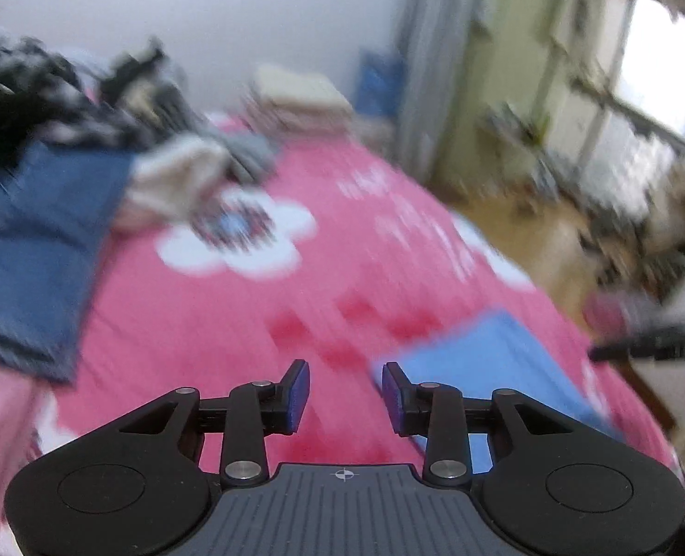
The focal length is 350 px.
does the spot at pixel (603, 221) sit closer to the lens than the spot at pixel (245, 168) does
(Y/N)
N
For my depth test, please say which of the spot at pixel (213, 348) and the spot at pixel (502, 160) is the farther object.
the spot at pixel (502, 160)
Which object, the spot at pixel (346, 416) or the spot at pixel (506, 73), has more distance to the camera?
the spot at pixel (506, 73)
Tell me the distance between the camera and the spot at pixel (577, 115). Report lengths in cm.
210 centimeters
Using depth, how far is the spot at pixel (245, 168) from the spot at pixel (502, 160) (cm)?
206 centimeters
